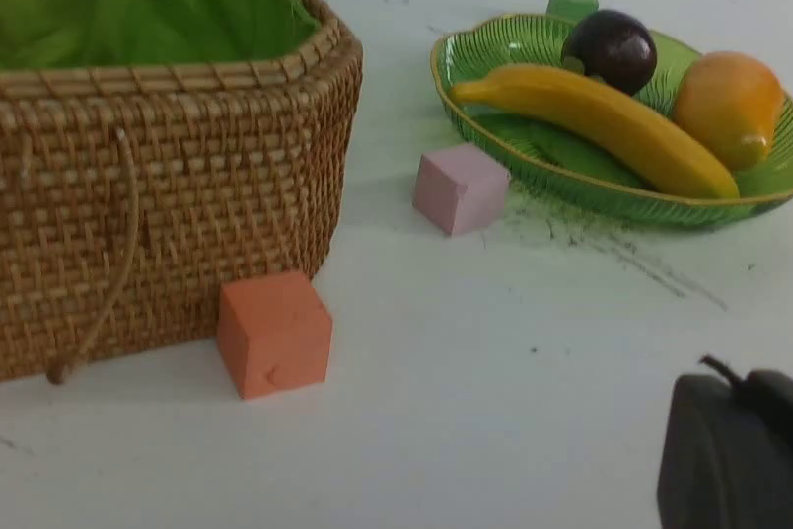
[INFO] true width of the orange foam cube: 48 millimetres
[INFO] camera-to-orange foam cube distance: 338 millimetres
